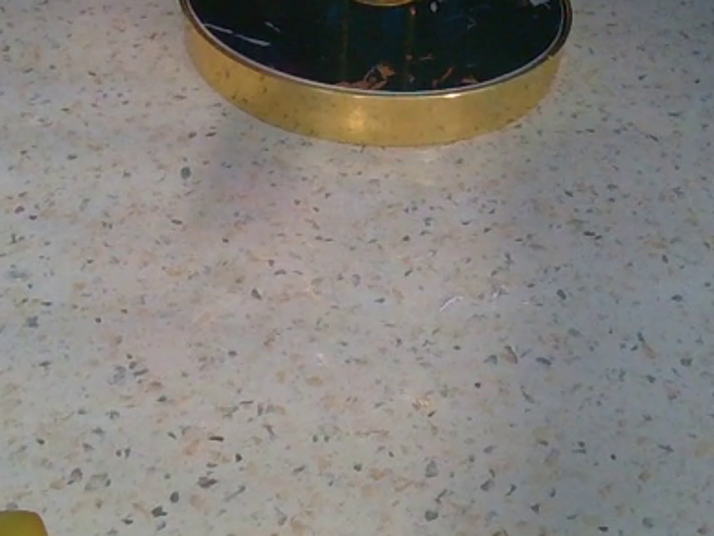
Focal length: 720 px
The range from the camera to the point at [678, 233] is twenty-three centimetres.
The range from the camera to the point at [140, 439] is eighteen centimetres.
The range from the camera to the point at [689, 238] is twenty-three centimetres.
The range from the camera to the point at [700, 43] is thirty-one centimetres.
The range from the camera to the point at [665, 293] is twenty-one centimetres.
The range from the camera to the point at [140, 179] is twenty-four centimetres.
The camera is separated from the point at [400, 65] by twenty-five centimetres.
